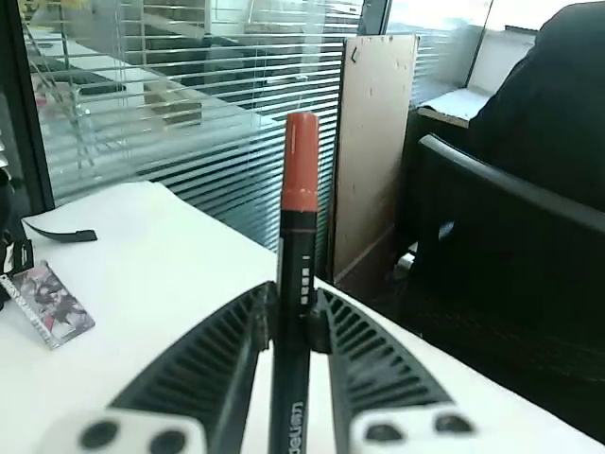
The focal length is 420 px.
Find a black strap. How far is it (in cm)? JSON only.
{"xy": [61, 235], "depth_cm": 55.6}
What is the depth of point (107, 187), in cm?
75.2
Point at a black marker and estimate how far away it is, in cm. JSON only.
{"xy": [295, 275], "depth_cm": 13.1}
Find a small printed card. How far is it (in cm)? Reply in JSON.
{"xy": [47, 304], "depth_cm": 45.2}
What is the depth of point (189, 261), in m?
0.557
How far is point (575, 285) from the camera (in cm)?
55.3
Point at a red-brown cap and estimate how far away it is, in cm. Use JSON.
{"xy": [301, 160], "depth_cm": 13.1}
